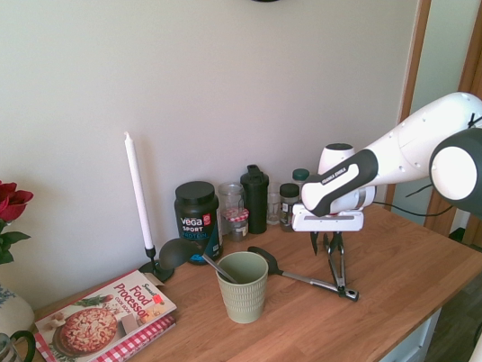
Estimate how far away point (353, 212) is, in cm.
96.3
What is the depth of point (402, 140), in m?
0.59
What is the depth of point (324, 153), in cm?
88.5
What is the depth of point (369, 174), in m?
0.65
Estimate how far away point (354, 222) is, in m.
0.99
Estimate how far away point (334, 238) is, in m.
1.04
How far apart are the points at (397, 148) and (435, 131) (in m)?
0.08
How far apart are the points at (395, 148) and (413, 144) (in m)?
0.04
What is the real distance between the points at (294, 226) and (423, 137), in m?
0.50
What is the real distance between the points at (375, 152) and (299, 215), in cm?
36.7
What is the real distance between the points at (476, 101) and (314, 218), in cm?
52.9
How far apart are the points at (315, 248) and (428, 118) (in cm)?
57.4
